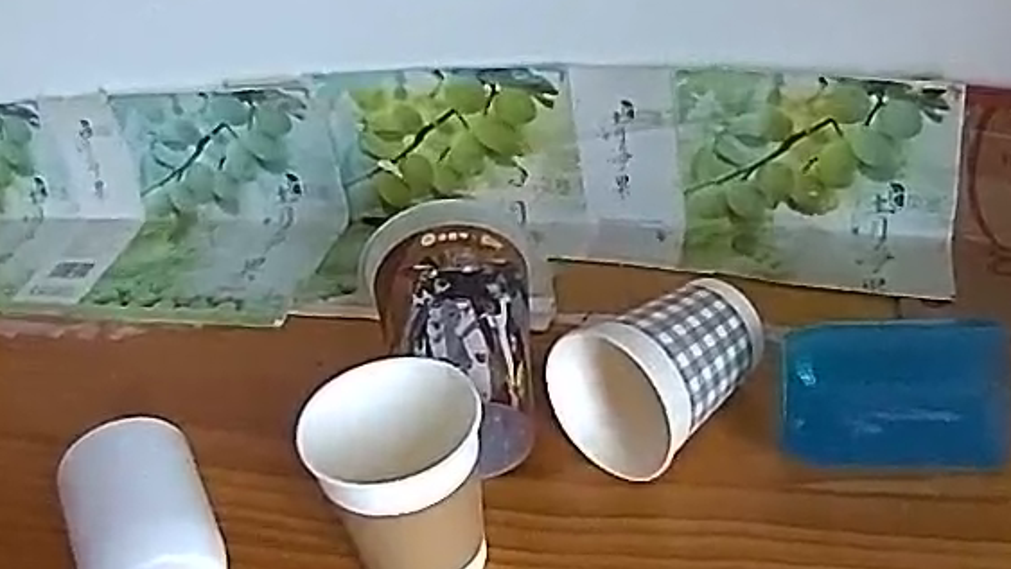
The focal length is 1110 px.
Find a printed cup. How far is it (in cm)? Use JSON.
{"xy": [649, 374], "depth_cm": 45.4}
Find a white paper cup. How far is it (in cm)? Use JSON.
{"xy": [139, 519], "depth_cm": 43.3}
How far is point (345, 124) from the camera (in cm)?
65.0
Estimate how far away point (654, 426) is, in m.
0.468
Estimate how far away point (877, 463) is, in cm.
46.8
